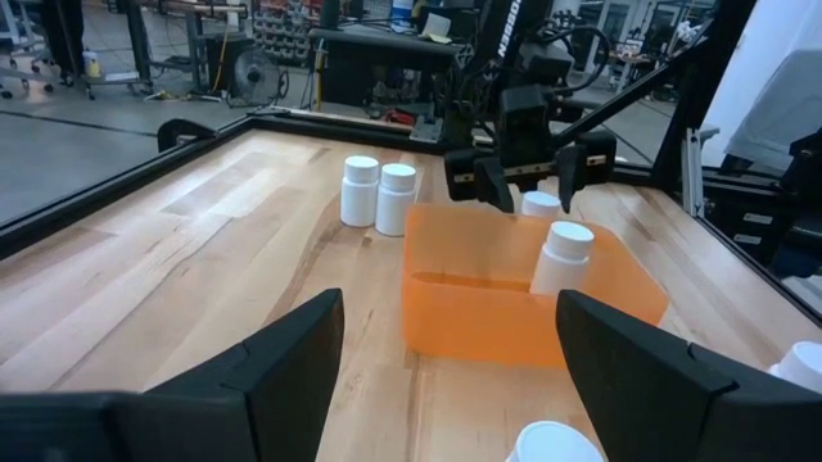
> What is the length of the bottle at 357,196 at its widest or tallest, whichever is longer?
[A] 25.3 centimetres
[B] 16.9 centimetres
[C] 7.5 centimetres
[D] 11.3 centimetres
C
> Jaw opening for the bottle at 357,196?
[A] 3.6 centimetres
[B] 2.2 centimetres
A
> Which of the orange basket at 475,318 and the cap at 361,164 is at the front, depth-wise?
[A] the cap
[B] the orange basket
B
